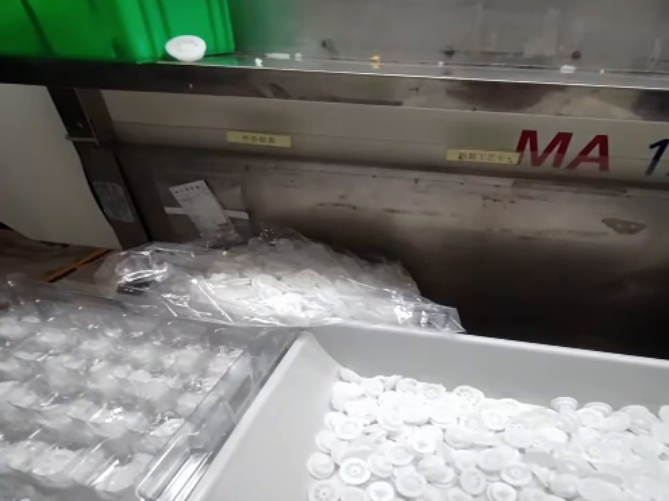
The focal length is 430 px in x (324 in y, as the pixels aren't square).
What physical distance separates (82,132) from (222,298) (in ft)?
1.062

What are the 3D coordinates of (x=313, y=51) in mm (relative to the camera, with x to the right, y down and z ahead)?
(-17, -246, 455)

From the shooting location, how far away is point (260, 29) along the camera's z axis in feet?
1.503

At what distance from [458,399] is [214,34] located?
49.9 centimetres

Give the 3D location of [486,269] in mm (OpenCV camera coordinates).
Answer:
(210, 37, 582)

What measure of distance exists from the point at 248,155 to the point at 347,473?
0.456 m

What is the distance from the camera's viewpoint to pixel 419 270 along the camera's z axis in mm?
620

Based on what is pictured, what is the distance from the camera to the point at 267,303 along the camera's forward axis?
17.60 inches

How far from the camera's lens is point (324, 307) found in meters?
0.439

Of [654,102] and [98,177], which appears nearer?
[654,102]

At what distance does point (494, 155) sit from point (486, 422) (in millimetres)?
369

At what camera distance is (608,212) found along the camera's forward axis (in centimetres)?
47.2

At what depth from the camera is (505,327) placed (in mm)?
665

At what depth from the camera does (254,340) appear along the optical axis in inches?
15.65

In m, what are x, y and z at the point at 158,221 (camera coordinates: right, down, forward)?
(-0.237, -0.046, 0.630)

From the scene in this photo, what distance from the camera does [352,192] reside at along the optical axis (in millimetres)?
538

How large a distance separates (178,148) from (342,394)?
42.0cm

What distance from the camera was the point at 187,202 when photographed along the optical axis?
1.923 feet

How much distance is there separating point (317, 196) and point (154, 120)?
214 mm

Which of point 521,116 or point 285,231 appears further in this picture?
point 285,231
